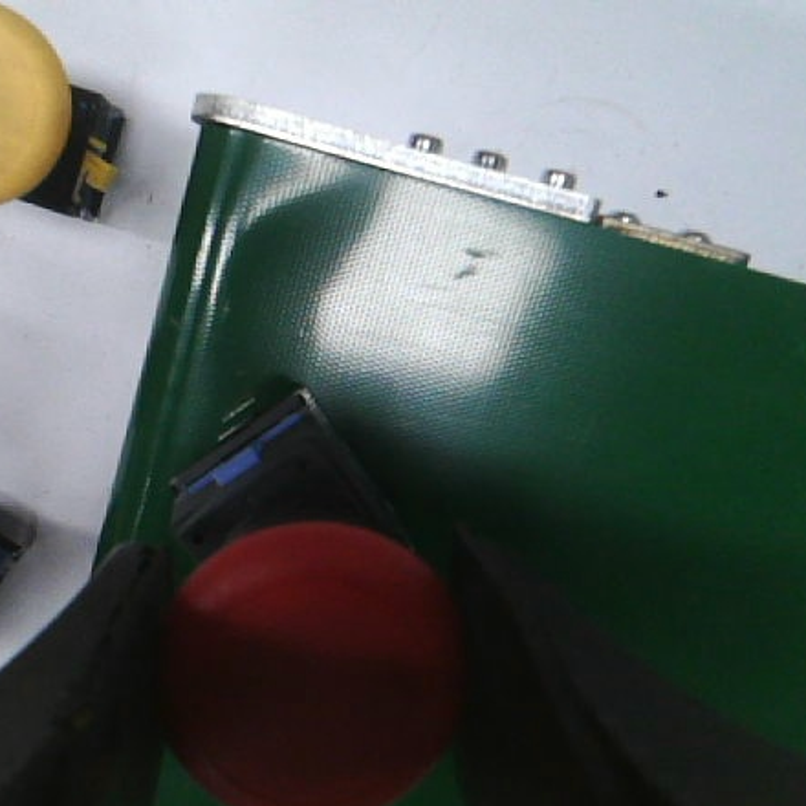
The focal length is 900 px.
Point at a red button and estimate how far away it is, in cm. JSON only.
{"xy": [312, 678], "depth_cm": 10.8}
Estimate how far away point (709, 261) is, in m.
0.179
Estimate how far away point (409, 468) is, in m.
0.182
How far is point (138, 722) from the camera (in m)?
0.101
